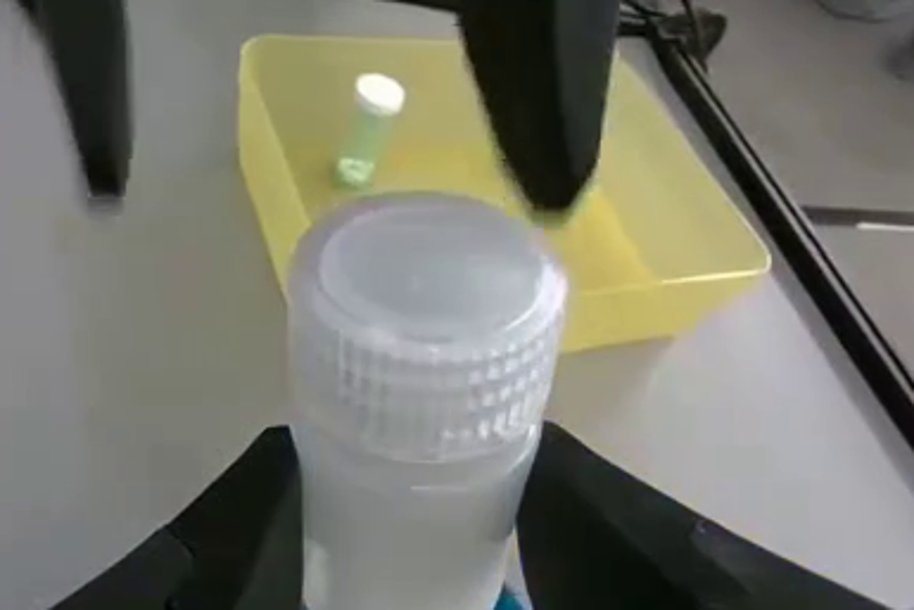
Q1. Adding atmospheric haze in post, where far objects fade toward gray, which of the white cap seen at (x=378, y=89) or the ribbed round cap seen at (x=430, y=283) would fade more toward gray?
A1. the white cap

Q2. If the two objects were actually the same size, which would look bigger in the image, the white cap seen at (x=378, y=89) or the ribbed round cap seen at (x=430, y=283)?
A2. the ribbed round cap

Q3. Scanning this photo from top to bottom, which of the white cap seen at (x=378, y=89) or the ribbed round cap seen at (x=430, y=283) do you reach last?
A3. the ribbed round cap

